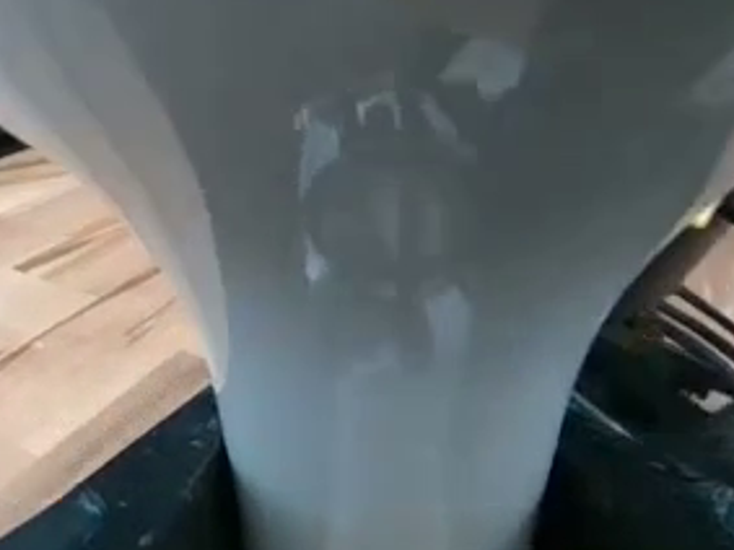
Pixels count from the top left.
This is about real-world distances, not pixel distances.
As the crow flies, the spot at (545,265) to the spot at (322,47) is 2.4 cm.
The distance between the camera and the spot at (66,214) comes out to 35.1 cm.
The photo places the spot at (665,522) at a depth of 6.9 cm.
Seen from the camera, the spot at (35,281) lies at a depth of 29.5 cm.
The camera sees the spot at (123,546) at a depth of 6.2 cm.
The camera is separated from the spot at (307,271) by 6.4 cm.
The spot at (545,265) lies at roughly 6.5 cm from the camera.
